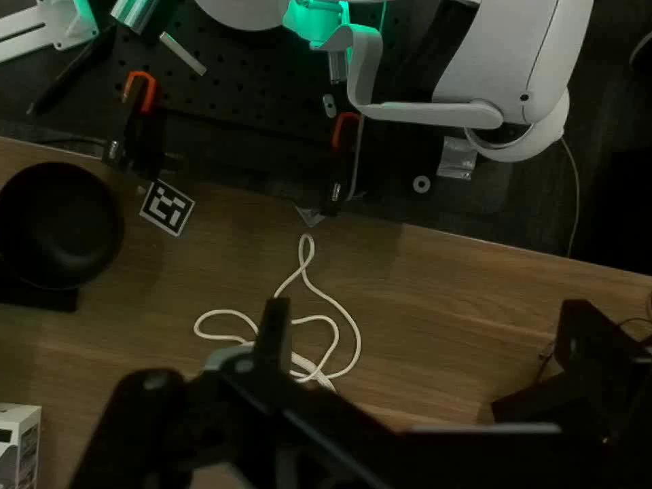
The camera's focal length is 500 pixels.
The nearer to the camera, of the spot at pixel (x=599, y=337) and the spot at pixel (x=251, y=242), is the spot at pixel (x=599, y=337).
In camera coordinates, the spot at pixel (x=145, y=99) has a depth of 53.7 centimeters.
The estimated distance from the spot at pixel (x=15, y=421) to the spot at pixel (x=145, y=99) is 50.2 centimeters.
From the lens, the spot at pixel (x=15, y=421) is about 70.6 centimeters away.
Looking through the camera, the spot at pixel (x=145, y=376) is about 10.6 centimeters away.
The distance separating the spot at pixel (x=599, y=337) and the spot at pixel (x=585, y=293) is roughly 68.7 centimeters.
